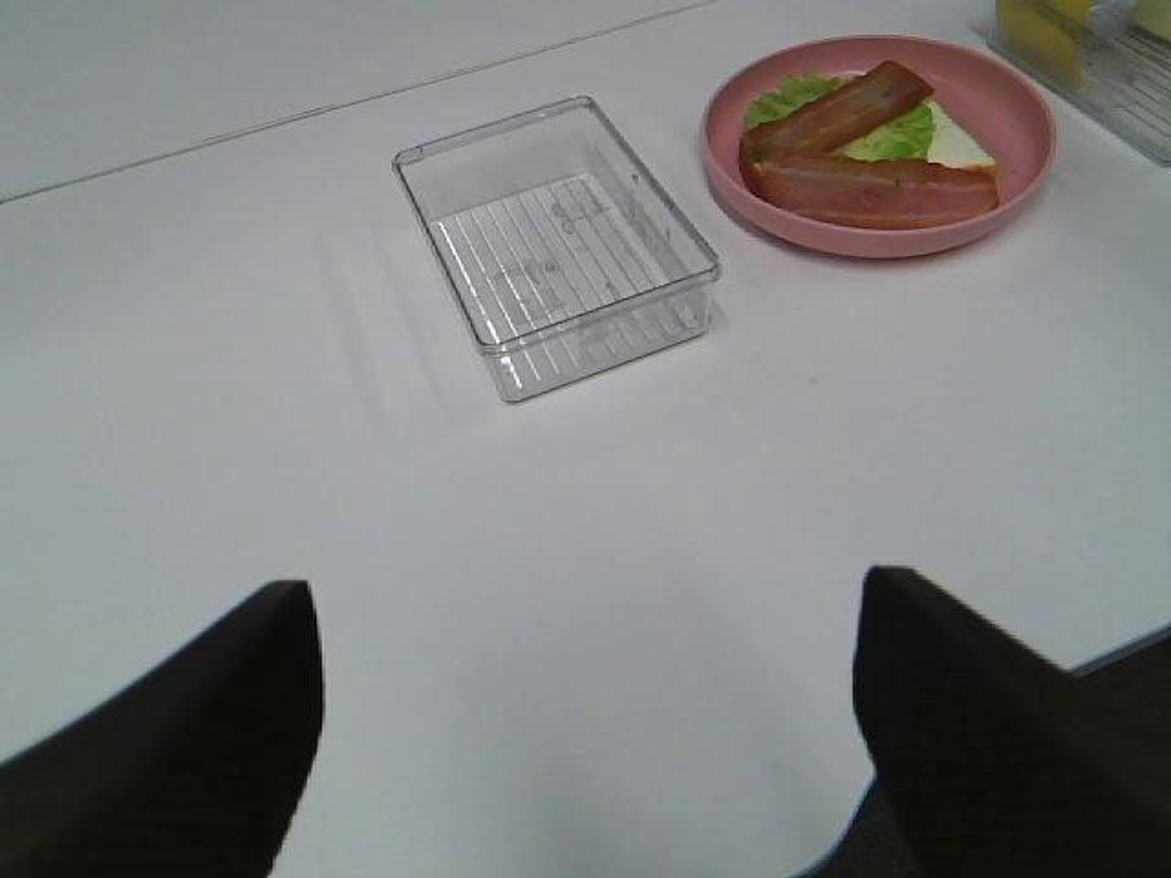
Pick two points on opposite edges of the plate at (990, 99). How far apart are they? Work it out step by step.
Actual size ≈ 20.2 cm
Opposite edges: (707, 146), (1054, 146)
Size in pixels = 1054 − 707 = 347 px
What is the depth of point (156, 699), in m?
0.09
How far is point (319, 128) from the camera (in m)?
0.67
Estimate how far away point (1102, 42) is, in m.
0.57
